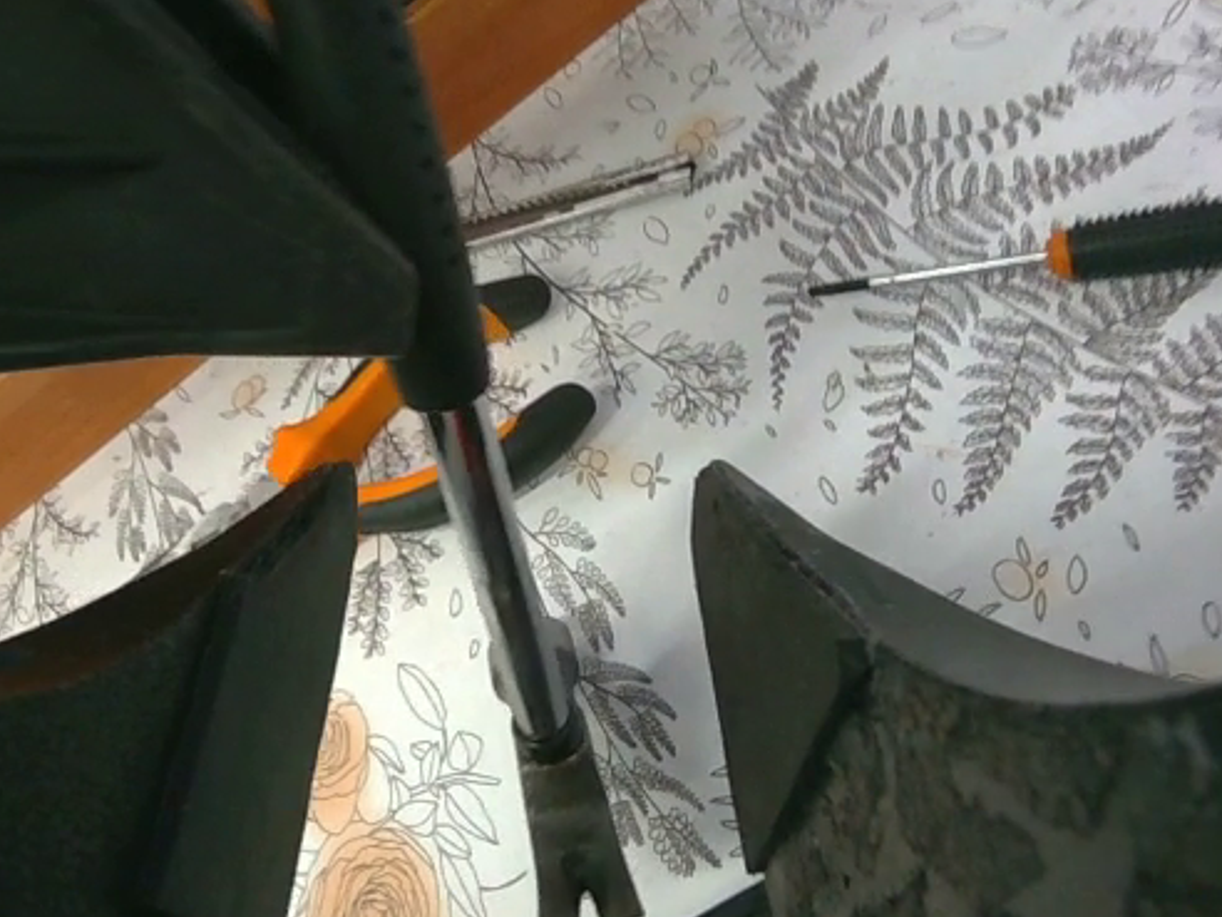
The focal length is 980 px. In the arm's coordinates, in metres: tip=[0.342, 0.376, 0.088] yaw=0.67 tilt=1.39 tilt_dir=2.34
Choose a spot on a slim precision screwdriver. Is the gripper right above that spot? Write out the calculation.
Slim precision screwdriver: pixel (1198, 234)
Going straight down, the gripper lands at: (521, 485)
Gap right in the picture ≈ 0.108 m
Gap up in the picture ≈ 0.056 m
Picture right, in the arm's axes = (cos(yaw), sin(yaw)) = (cos(0.67), sin(0.67)) = (0.784, 0.621)
Picture up, in the arm's axes = (-sin(yaw), cos(yaw)) = (-0.621, 0.784)
Move = gap right * picture right + gap up * picture up = 0.108 * (0.784, 0.621) + 0.056 * (-0.621, 0.784) = (0.050, 0.111) m
Goal = tip + move = (0.342, 0.376) + (0.050, 0.111) = (0.392, 0.487) m
Length of the move = sqrt(0.050^2 + 0.111^2) = 0.122 m
Lined up (within 0.02 m)? 0.122 >= 0.02, so no
